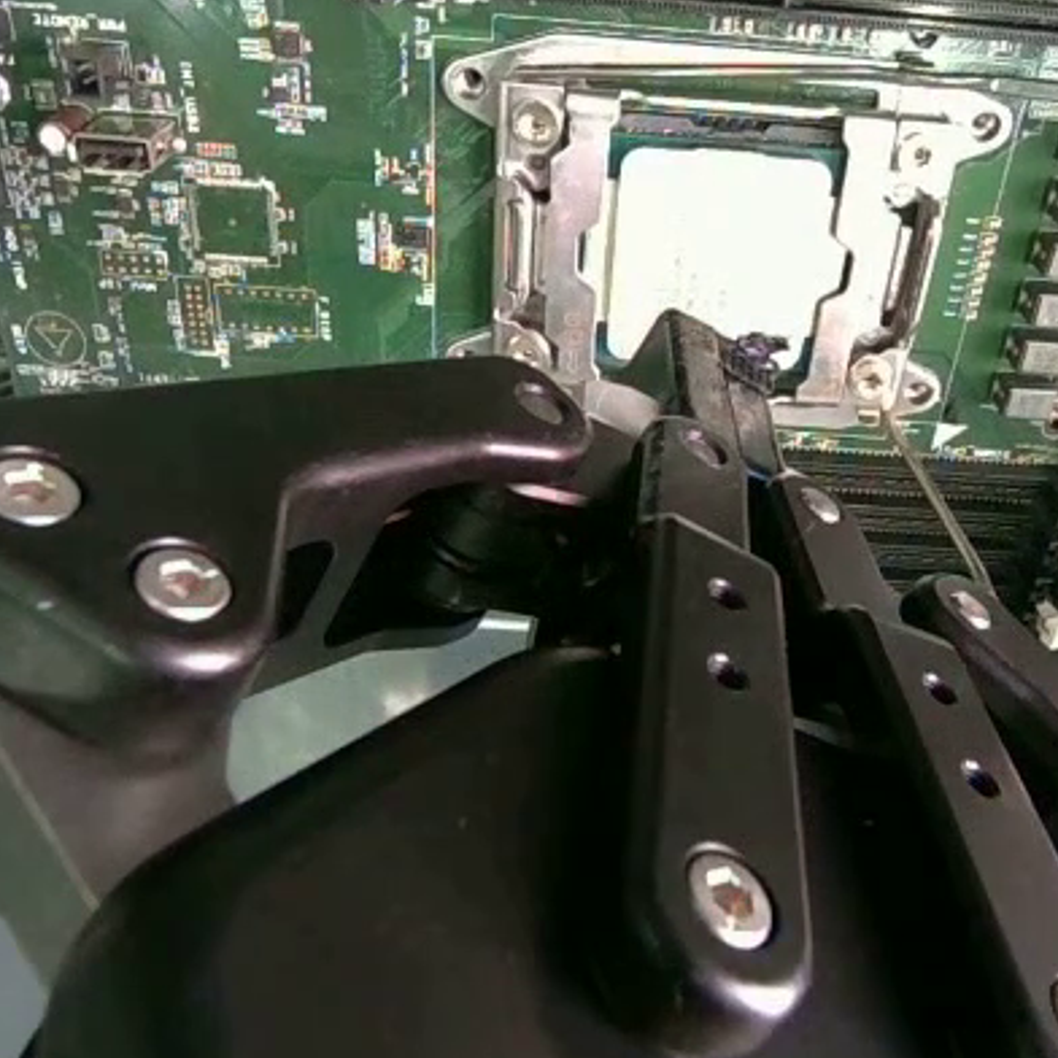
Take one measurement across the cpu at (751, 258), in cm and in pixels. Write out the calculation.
Real size ≈ 4.3 cm
Edge pixels: (614, 249), (842, 264)
Size in the image = sqrt((842 - 614)^2 + (264 - 249)^2) = 228 px
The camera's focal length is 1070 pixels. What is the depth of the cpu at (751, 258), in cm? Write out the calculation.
Distance = focal length * real size / size in the image = 1070 * 4.3 / 228 = 20.2 cm
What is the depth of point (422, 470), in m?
0.095
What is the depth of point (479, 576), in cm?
10.7
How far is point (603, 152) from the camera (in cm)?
19.0
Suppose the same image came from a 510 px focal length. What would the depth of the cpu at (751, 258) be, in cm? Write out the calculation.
Distance = focal length * real size / size in the image = 510 * 4.3 / 228 = 9.6 cm
